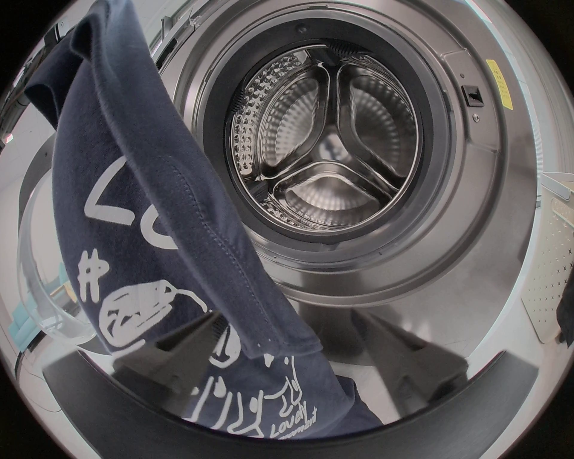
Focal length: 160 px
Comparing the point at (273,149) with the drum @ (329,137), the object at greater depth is the point at (273,149).
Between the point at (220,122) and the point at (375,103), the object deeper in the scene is the point at (375,103).
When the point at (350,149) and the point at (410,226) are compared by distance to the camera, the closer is the point at (410,226).
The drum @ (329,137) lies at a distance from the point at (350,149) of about 6.6 centimetres.
